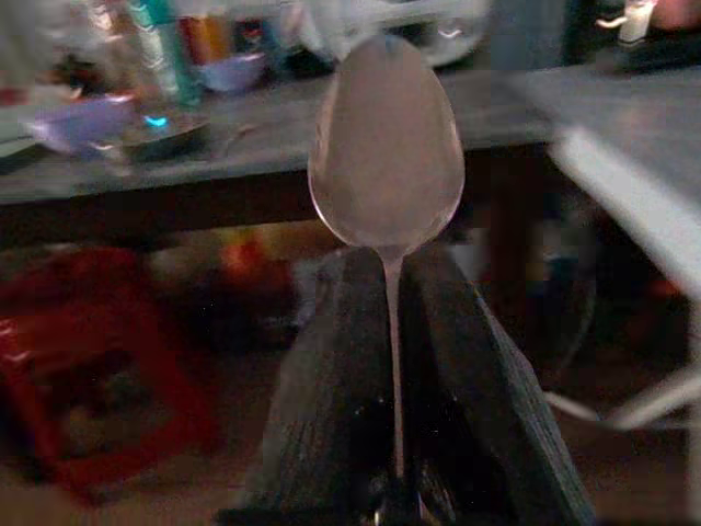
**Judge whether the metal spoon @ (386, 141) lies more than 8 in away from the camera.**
no

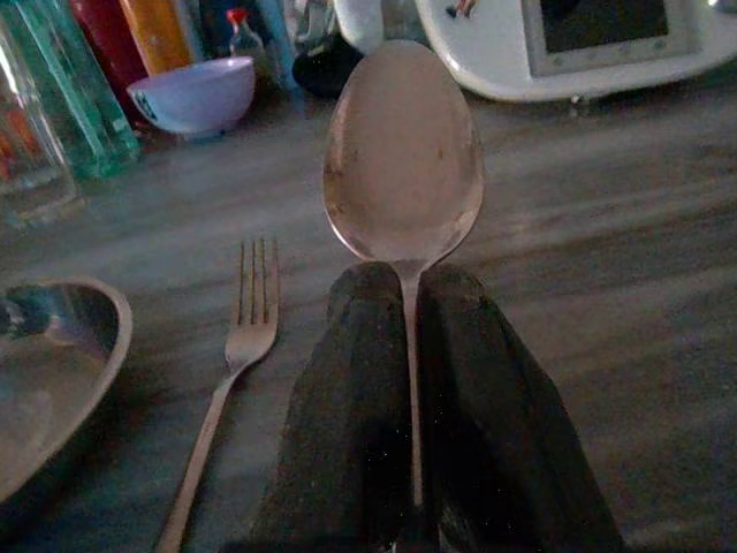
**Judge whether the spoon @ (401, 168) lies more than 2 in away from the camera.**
yes

